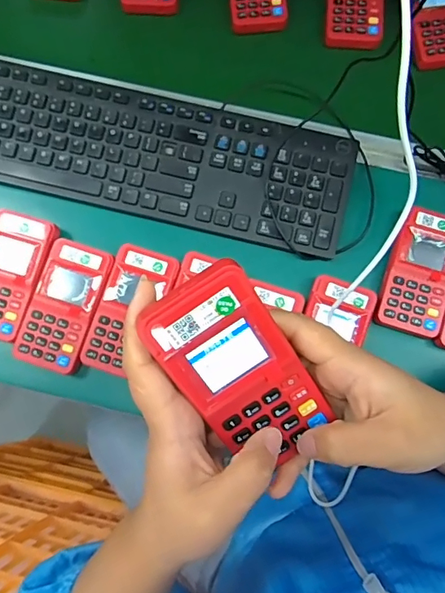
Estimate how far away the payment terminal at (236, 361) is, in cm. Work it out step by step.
Edge pixels: (177, 286), (289, 460)
Real size ≈ 11.3 cm
Apparent size = √((289 − 177)² + (460 − 286)²) = 207 px
Focal length ≈ 460 px
Distance from the camera = focal length × real size ÷ apparent size = 460 × 11.3 ÷ 207 = 25.1 cm
